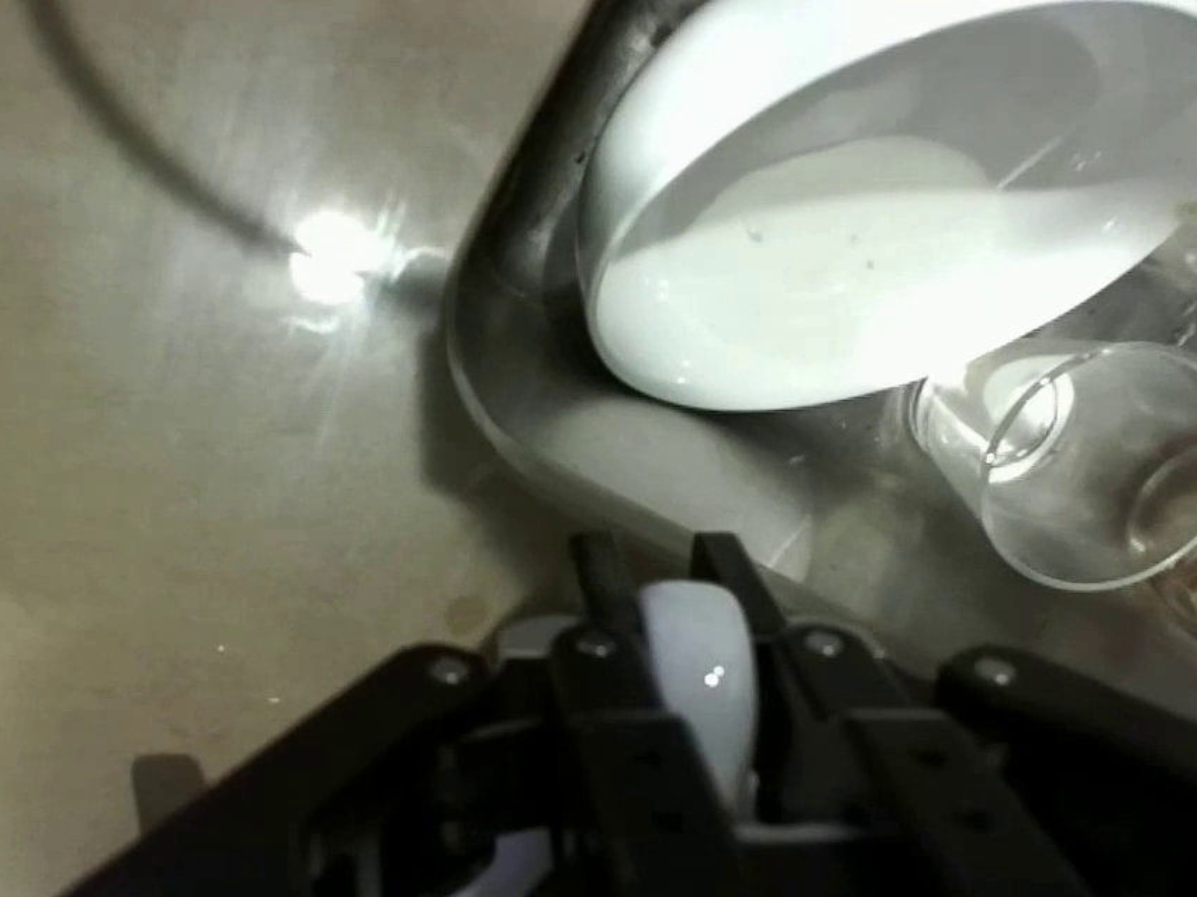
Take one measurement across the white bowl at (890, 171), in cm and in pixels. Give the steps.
Real span ≈ 15.8 cm
Edges: (582, 204), (1189, 204)
Span in pixels = 1189 - 582 = 607 px
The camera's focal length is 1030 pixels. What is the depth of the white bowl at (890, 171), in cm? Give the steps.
Depth = focal length × real span / span in pixels = 1030 × 15.8 / 607 = 26.8 cm
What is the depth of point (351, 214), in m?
0.175
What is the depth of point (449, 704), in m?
0.113
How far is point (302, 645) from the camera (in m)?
0.209
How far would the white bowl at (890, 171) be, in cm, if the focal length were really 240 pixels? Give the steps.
Depth = focal length × real span / span in pixels = 240 × 15.8 / 607 = 6.2 cm
